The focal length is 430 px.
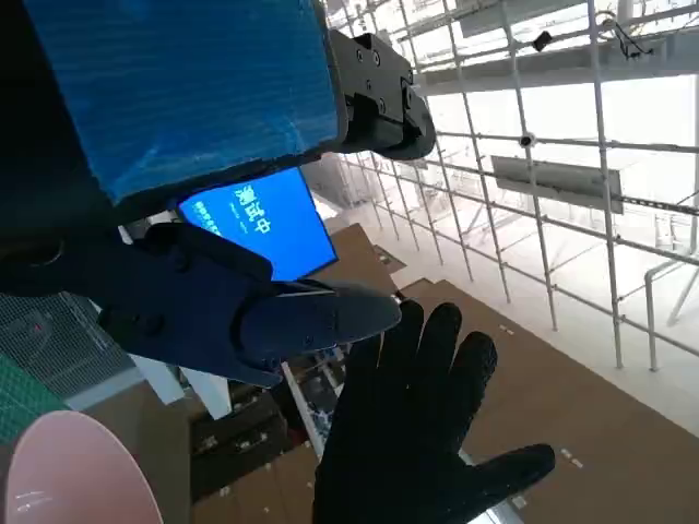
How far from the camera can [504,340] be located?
297.8 centimetres

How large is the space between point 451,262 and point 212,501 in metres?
3.039

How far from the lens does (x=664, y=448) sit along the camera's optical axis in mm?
2103

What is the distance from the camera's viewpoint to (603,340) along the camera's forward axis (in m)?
2.919

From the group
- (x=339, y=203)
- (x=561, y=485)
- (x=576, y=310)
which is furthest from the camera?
(x=339, y=203)

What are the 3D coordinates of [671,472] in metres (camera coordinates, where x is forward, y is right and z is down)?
(2.004, 1.524, 0.979)

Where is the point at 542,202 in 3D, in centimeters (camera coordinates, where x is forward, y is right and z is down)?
(331.1, 150.8, -48.4)

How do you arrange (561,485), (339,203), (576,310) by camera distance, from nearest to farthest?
(561,485) < (576,310) < (339,203)

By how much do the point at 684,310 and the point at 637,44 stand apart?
5.280 feet

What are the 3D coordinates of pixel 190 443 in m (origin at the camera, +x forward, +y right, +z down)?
(2.724, -1.008, 1.147)

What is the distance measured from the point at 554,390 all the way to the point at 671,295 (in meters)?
0.973

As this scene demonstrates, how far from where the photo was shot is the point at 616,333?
2.839 m

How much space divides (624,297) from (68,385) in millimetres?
3124

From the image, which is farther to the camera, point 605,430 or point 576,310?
point 576,310

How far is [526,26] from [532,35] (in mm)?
69

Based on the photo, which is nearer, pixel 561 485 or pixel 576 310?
pixel 561 485

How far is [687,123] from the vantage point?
7.120ft

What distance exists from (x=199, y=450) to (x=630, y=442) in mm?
2448

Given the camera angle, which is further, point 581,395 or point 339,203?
point 339,203

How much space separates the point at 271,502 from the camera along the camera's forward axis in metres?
2.314

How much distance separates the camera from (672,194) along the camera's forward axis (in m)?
2.416

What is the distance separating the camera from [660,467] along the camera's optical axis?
6.650ft

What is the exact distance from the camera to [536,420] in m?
2.381
